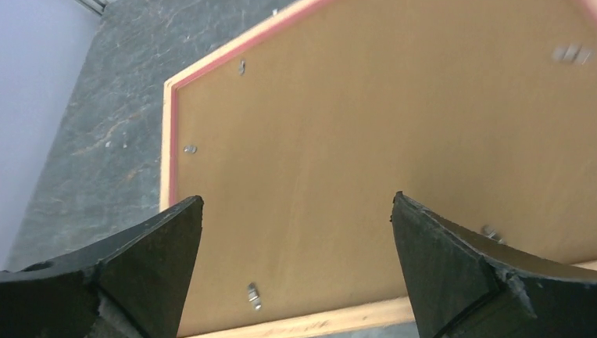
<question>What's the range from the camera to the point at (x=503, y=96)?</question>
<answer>The depth is 25.5 cm.</answer>
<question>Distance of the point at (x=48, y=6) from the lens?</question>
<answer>Roughly 67.4 cm from the viewpoint.</answer>
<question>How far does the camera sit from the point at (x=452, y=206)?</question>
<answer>I'd estimate 24.7 cm.</answer>
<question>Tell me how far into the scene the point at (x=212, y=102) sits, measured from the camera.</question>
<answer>Its depth is about 40.7 cm.</answer>
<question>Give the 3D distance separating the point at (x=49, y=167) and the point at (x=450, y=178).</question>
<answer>I'd say 65.4 cm.</answer>
